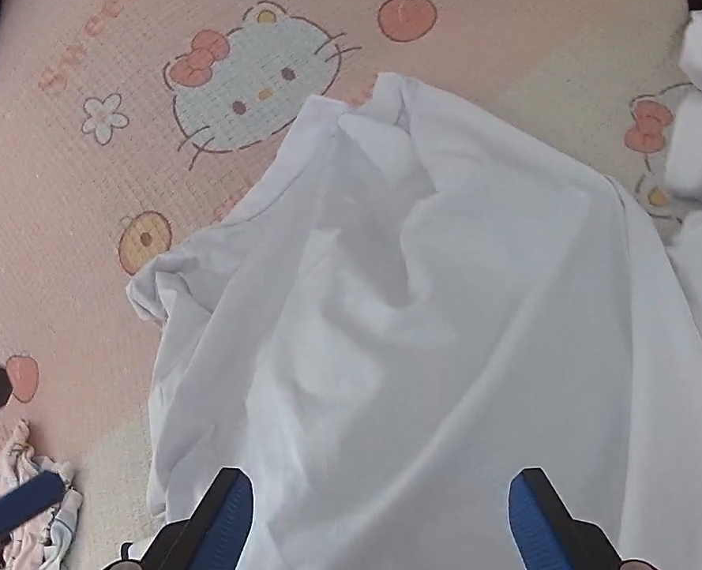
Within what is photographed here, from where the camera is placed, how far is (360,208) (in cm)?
30.5

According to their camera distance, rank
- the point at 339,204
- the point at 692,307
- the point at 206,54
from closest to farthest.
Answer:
the point at 692,307
the point at 339,204
the point at 206,54

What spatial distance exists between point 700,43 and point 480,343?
0.208 meters

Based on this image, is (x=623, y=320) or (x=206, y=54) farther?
(x=206, y=54)

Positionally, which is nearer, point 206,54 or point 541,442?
point 541,442

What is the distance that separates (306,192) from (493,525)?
256mm

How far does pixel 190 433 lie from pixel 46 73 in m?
0.386

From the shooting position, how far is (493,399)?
7.57 inches

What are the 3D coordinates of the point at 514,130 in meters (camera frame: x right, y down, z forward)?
(0.095, -0.094, 0.270)

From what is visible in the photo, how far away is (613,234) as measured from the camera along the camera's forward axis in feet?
0.653

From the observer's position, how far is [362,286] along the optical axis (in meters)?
0.266

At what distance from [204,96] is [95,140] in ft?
0.366

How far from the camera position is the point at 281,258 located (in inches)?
12.56

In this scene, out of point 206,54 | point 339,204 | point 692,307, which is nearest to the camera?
point 692,307

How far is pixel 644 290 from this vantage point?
0.584 ft

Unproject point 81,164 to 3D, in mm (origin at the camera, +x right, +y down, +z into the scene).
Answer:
(-252, -118, 398)

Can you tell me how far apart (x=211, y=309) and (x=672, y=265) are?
287 millimetres

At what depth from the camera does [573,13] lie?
0.303 m

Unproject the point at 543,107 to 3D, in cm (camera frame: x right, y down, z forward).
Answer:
(11.4, -11.1, 26.7)

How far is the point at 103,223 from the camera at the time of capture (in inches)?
15.67

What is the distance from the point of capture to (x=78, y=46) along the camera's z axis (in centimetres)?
39.3

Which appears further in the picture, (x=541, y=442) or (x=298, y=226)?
(x=298, y=226)

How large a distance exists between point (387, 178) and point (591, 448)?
0.679 ft
